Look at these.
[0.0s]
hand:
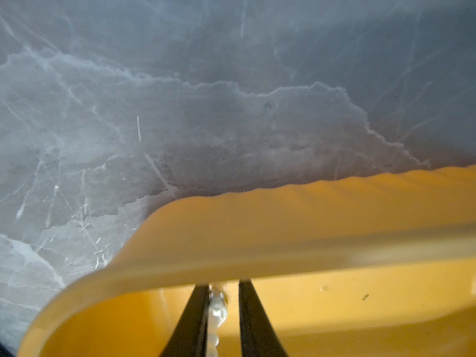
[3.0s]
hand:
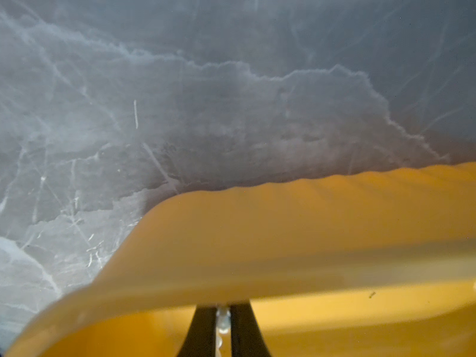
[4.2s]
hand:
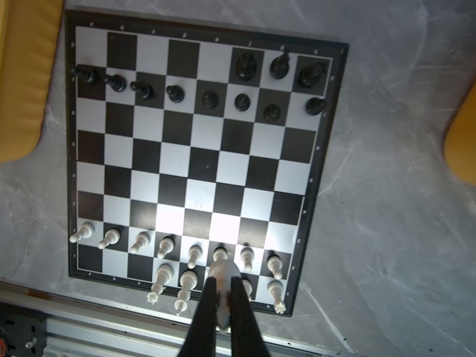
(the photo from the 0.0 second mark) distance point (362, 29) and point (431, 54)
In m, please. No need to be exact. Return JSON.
{"result_m": 0.03}
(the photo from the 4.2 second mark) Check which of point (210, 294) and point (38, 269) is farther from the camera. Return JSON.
{"result": "point (38, 269)"}
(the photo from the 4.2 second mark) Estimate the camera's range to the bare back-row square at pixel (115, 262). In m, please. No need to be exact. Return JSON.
{"result_m": 0.24}
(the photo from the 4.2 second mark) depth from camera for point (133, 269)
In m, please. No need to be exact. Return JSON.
{"result_m": 0.24}
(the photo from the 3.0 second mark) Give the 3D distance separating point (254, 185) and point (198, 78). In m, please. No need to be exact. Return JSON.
{"result_m": 0.05}
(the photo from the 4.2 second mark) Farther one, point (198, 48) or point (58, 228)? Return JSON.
{"result": "point (58, 228)"}
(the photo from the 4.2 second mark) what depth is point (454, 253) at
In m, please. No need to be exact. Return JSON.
{"result_m": 0.25}
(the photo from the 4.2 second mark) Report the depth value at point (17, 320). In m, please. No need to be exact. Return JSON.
{"result_m": 0.27}
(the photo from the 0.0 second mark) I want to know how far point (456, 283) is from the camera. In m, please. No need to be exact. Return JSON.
{"result_m": 0.14}
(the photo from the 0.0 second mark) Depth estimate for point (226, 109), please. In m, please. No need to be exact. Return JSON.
{"result_m": 0.10}
